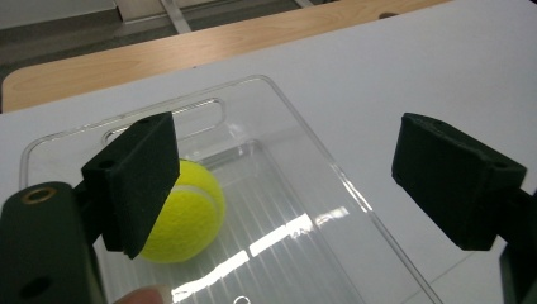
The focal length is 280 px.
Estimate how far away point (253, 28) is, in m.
0.41
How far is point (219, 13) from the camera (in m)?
1.63
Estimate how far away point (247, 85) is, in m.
0.20
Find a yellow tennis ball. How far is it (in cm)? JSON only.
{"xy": [183, 219], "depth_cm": 15.3}
